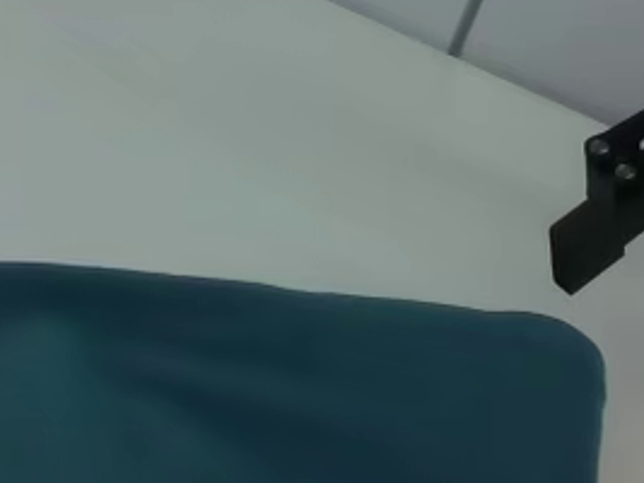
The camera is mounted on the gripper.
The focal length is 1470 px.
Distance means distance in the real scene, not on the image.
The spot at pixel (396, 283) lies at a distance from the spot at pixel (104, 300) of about 17.6 centimeters.
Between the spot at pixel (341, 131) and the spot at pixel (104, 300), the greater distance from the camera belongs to the spot at pixel (341, 131).
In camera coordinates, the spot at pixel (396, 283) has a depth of 56.0 centimeters.
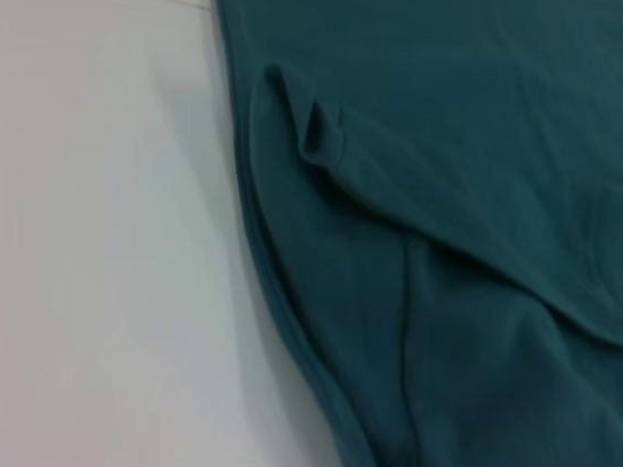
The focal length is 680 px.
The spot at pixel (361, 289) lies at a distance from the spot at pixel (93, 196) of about 10.0 centimeters.
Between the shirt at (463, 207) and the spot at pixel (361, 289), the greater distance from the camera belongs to the shirt at (463, 207).
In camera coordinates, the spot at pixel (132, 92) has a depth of 26.2 centimeters.
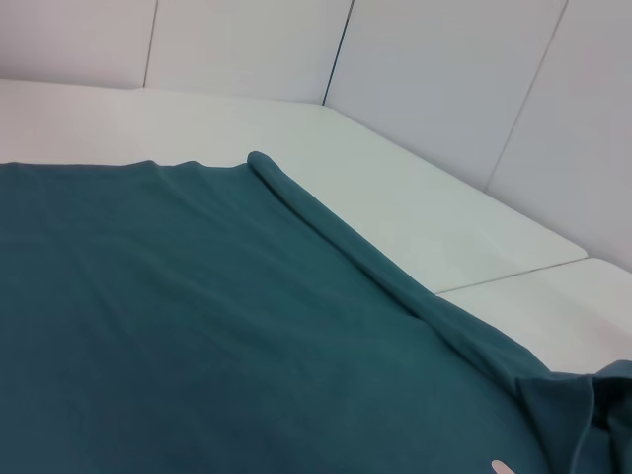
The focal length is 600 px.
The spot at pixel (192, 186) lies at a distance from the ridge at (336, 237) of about 16.1 centimeters.
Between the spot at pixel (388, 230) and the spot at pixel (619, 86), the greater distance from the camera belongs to the spot at pixel (619, 86).
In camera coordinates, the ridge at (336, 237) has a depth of 62.1 centimeters.
